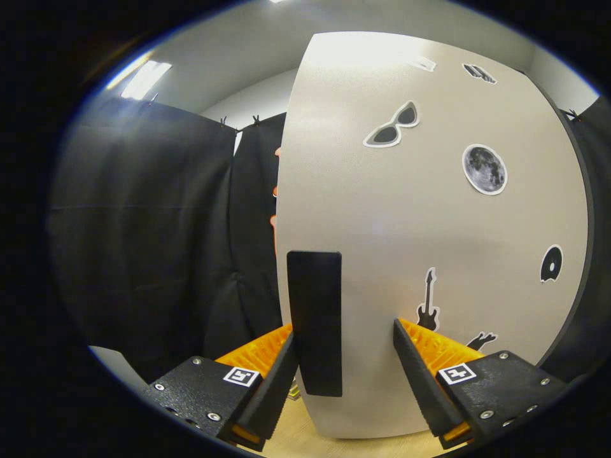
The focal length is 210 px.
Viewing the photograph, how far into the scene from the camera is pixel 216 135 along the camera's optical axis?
1207mm

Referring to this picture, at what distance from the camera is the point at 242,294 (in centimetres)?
123.2

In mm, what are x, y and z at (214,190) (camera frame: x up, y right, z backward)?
(290, -616, -1274)

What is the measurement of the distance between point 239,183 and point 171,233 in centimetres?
56.8

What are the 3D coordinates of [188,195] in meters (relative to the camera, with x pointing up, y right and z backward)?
(0.229, -0.714, -1.094)

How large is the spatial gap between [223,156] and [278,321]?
4.162 feet

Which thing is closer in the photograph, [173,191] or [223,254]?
[173,191]

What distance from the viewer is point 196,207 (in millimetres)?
1157

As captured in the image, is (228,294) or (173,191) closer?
(173,191)

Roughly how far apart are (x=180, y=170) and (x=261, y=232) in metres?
0.66

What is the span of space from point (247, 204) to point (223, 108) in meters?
1.47

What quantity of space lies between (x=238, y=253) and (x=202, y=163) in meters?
0.69

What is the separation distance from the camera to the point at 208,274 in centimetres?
121.6

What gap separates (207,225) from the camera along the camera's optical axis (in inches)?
48.63

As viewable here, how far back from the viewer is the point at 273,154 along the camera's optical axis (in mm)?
1158

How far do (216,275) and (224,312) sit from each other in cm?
28.7

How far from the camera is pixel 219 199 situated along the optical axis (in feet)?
4.32

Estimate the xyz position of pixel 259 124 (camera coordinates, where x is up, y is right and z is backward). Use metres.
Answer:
(0.839, -0.360, -1.282)

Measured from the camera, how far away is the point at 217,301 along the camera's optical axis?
1220mm

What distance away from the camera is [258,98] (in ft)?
4.56

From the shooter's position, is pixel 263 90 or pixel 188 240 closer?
pixel 188 240
